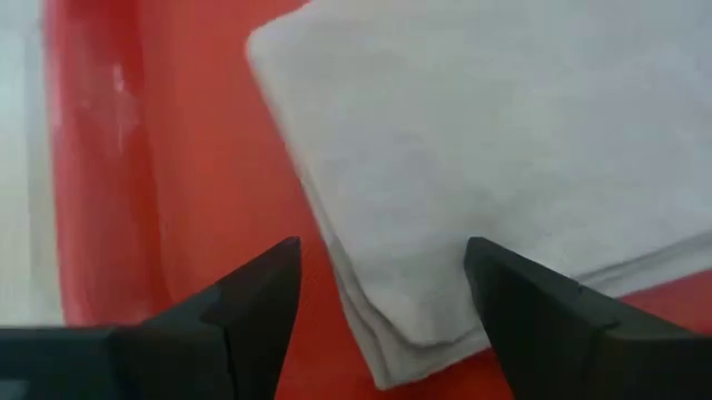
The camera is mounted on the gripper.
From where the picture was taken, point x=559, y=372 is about 6.9 cm away.
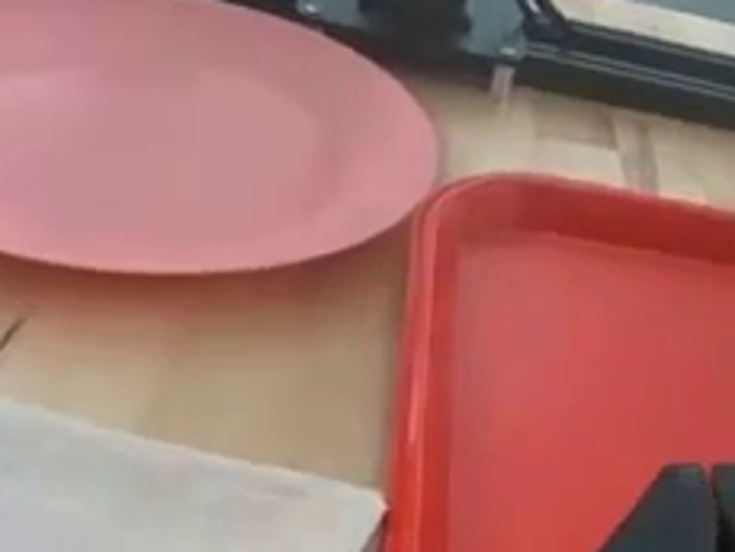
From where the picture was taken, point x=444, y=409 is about 36.4 cm away.
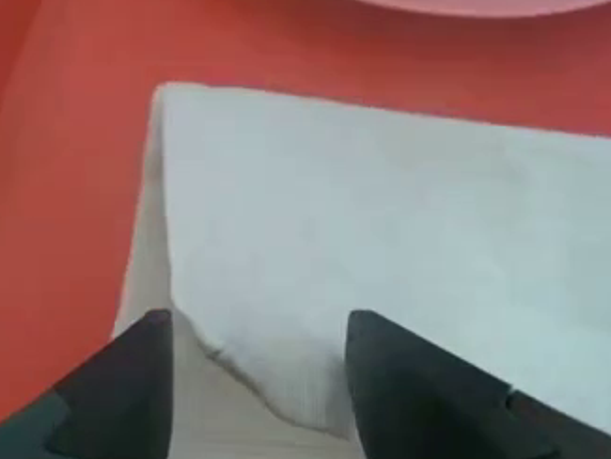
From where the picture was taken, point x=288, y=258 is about 14.1 cm away.
